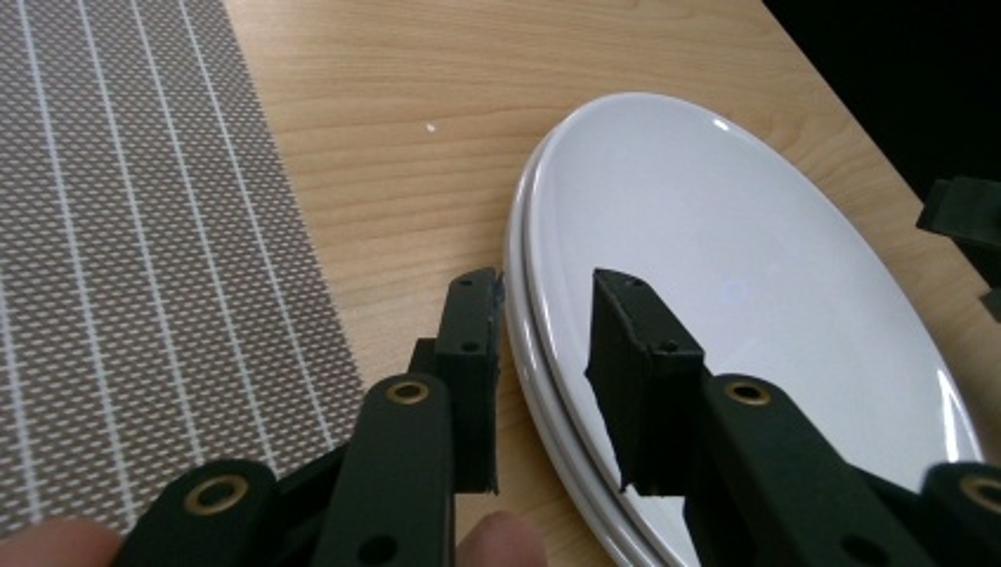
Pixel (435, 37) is 0 mm above the work surface.
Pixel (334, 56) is 0 mm above the work surface.
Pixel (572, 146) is 25 mm above the work surface.
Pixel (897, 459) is 19 mm above the work surface.
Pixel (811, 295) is 15 mm above the work surface.
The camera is 127 mm above the work surface.
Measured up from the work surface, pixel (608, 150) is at 22 mm.
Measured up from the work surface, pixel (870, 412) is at 18 mm.
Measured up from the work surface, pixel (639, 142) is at 22 mm.
